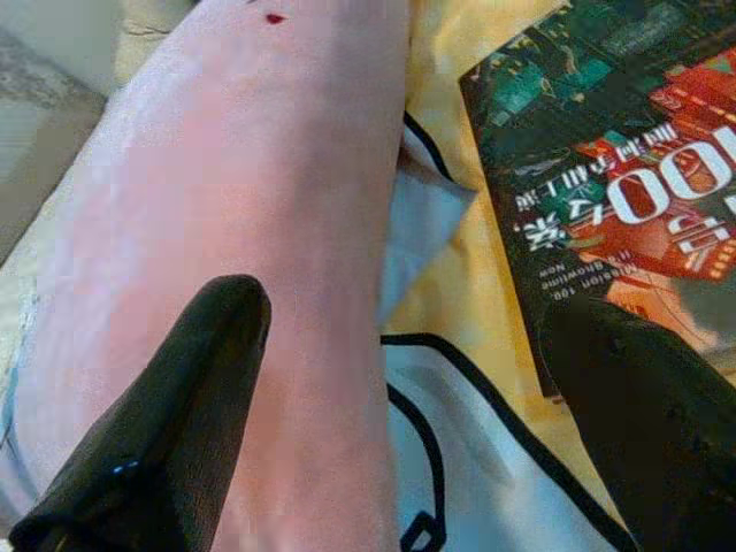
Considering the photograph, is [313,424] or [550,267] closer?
[313,424]

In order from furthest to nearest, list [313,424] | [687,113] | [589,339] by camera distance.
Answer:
1. [687,113]
2. [313,424]
3. [589,339]

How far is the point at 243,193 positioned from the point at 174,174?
0.128 ft

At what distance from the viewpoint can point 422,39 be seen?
1.007 feet

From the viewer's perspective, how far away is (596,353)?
0.083 m

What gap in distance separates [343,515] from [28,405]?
0.137 m

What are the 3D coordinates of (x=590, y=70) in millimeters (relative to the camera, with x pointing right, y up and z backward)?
(108, 98, -224)

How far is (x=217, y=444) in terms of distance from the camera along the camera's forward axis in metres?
0.073

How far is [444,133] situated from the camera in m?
0.273

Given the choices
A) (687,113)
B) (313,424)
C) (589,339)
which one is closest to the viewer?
(589,339)

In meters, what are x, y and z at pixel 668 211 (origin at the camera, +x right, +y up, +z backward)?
(0.111, 0.023, -0.171)

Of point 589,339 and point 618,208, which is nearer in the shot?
point 589,339

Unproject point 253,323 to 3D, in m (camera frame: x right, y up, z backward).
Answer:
(-0.023, -0.010, -0.093)

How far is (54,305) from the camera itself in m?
0.195

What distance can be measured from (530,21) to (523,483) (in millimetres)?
245

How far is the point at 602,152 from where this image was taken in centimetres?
19.9

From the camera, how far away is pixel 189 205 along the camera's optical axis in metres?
0.183

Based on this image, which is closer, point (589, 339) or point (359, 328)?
point (589, 339)

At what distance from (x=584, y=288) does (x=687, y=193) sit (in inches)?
1.92

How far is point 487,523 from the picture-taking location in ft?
0.582

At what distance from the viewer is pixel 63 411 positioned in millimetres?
169

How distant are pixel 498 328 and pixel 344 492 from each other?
0.101 m

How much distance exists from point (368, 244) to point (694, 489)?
145 millimetres
